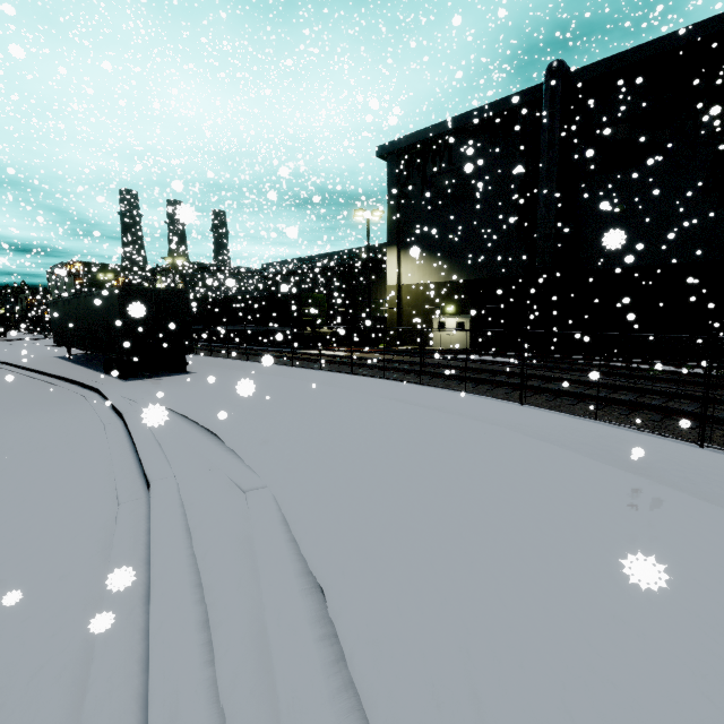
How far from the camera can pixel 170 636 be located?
2.69 meters

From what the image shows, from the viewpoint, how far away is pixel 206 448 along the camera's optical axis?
21.4 ft

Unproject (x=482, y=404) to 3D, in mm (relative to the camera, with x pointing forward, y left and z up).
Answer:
(10422, -3469, -1221)

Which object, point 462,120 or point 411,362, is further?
point 462,120

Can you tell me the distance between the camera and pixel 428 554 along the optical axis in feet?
11.9

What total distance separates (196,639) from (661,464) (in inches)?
293

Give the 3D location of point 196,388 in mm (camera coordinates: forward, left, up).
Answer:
(12508, 5726, -919)

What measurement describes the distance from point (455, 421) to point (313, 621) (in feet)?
19.5

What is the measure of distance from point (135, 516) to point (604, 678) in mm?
5181

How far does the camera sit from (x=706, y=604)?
2.94m

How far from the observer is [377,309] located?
1323 inches

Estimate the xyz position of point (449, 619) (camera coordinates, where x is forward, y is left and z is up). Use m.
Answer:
(2.85, -0.69, -2.02)

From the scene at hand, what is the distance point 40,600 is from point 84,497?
231cm

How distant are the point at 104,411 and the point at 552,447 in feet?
37.6

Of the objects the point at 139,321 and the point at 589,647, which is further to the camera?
the point at 139,321

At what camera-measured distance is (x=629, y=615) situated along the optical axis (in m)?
2.84

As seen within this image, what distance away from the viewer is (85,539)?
4.39m

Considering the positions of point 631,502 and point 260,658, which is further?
point 631,502

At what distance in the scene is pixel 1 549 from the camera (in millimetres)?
4223

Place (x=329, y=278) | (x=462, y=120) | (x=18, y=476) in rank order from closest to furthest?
(x=18, y=476), (x=462, y=120), (x=329, y=278)

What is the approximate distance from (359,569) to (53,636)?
262 cm

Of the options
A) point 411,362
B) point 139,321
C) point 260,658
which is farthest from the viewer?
point 411,362

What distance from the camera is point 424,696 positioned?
2.27 metres
